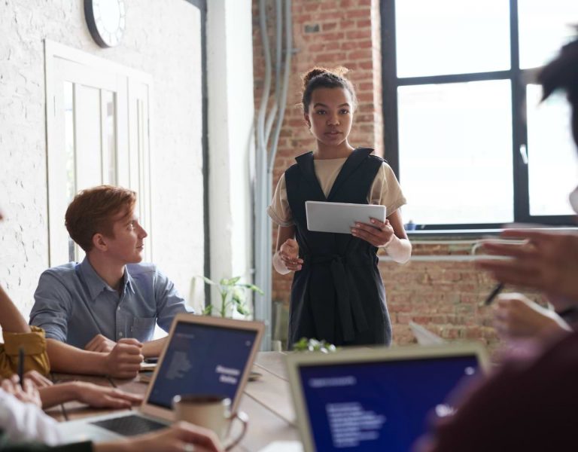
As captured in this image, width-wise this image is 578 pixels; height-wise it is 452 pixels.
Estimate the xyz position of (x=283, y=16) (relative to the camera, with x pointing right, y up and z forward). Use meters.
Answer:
(-0.04, 1.54, 5.63)

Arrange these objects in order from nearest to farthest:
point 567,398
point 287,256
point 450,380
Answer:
point 567,398, point 450,380, point 287,256

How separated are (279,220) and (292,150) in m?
2.67

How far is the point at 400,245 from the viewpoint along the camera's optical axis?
9.50 ft

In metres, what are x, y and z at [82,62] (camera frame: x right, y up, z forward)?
(-1.02, 0.81, 3.79)

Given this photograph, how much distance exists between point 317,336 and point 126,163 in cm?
185

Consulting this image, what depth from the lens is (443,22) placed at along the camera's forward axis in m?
5.57

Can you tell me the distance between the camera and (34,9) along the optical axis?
11.3 ft

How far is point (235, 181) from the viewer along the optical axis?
5.30 m

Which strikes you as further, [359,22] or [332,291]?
[359,22]

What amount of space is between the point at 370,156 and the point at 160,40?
2166mm

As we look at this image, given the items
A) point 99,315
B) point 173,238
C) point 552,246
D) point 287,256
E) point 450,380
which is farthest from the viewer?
point 173,238

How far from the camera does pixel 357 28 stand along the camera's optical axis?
544 cm

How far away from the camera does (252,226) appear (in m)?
5.56

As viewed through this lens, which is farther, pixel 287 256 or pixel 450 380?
pixel 287 256

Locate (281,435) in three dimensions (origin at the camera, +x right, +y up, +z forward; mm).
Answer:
(-13, -395, 1446)

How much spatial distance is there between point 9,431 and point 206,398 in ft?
1.02

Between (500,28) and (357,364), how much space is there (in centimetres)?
483

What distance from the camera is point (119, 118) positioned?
13.7 feet

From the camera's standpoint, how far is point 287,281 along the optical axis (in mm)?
5590

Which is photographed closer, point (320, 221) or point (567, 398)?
point (567, 398)

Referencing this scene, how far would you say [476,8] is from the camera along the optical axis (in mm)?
5484

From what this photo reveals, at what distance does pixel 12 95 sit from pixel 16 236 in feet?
1.98
